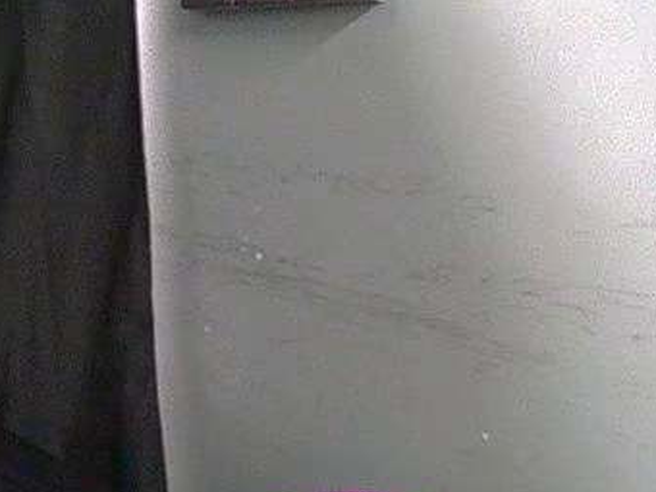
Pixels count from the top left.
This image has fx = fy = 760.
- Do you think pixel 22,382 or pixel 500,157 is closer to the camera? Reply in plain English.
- That would be pixel 500,157.
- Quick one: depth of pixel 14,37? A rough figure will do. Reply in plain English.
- Its depth is about 905 millimetres.
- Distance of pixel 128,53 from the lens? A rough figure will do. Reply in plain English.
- 935 millimetres, roughly.
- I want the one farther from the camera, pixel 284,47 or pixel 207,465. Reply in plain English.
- Pixel 207,465 is deeper.
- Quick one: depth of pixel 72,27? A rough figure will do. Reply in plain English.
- I'd estimate 928 millimetres.
